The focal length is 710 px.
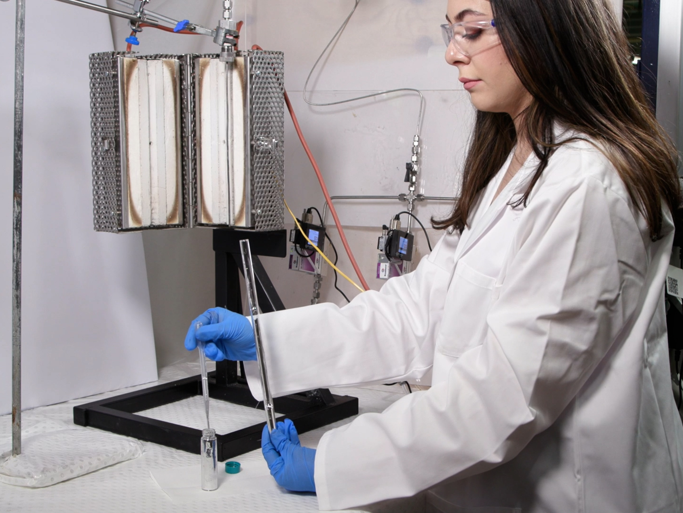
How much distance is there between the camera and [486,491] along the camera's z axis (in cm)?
102

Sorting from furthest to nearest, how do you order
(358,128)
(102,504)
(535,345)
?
1. (358,128)
2. (102,504)
3. (535,345)

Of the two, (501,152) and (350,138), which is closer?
(501,152)

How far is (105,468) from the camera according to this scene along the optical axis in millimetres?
1170

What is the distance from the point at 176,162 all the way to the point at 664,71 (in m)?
1.18

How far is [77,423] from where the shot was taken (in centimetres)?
138

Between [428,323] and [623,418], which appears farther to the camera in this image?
[428,323]

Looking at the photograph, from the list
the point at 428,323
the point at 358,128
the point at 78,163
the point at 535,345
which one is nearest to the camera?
the point at 535,345

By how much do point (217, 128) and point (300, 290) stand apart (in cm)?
69

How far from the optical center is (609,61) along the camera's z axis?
0.98m

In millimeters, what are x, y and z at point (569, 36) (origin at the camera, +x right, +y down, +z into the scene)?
(309, -297, 954)

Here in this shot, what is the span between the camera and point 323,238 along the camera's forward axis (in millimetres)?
1791

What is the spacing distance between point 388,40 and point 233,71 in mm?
547

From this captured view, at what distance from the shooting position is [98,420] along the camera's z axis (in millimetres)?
1353

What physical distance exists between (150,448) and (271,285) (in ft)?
1.38

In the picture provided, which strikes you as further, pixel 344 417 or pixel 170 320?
pixel 170 320

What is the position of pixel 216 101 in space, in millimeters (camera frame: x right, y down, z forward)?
(-241, -300, 1395)

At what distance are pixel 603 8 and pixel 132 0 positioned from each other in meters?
1.12

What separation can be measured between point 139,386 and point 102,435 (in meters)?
0.32

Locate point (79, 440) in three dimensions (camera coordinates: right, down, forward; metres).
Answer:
(-0.46, 0.32, 1.26)

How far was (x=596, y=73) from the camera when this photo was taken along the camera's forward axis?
97 cm

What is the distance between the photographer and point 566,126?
987mm

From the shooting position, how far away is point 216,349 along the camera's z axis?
118cm
